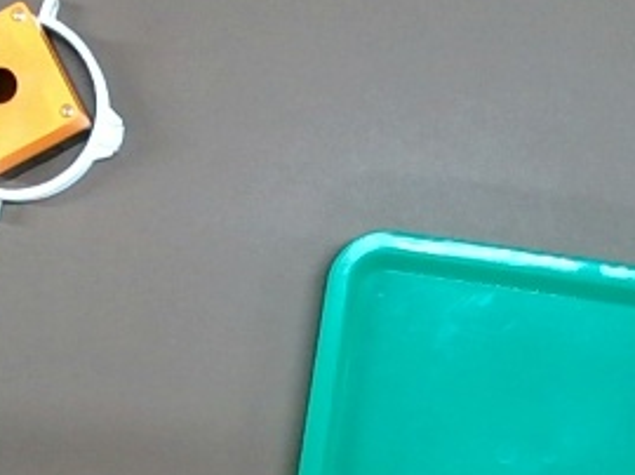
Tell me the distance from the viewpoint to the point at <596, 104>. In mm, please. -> 620
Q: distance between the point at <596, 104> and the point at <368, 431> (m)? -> 0.26
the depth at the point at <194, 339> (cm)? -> 60
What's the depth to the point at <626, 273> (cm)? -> 59
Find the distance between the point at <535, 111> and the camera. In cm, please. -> 62
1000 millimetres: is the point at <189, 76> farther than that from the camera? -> no
